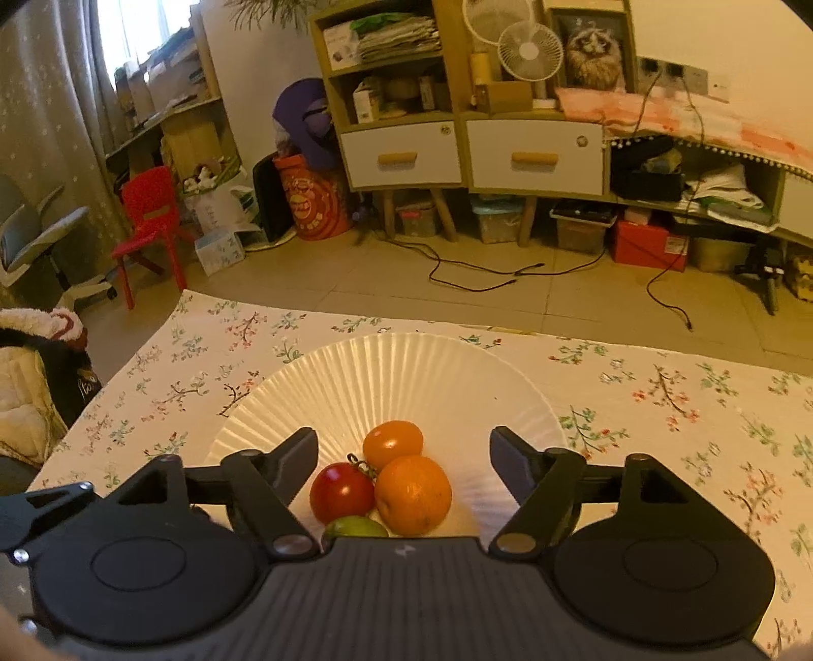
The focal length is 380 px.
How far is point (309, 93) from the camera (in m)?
1.02
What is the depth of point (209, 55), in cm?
117.3
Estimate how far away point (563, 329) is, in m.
0.78
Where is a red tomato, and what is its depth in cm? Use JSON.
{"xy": [341, 492], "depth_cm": 18.7}
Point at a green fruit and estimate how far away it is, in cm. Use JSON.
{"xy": [355, 526], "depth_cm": 17.1}
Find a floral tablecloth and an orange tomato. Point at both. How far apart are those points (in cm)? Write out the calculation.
Floral tablecloth: at (685, 407), depth: about 20.9 cm
Orange tomato: at (392, 444), depth: about 20.9 cm
Gap across the image: about 20.5 cm
Depth gap = 20.9 - 20.9 = 0.0 cm
Distance = sqrt(gap across the image^2 + depth gap^2) = sqrt(20.5^2 + 0.0^2) = 20.5 cm
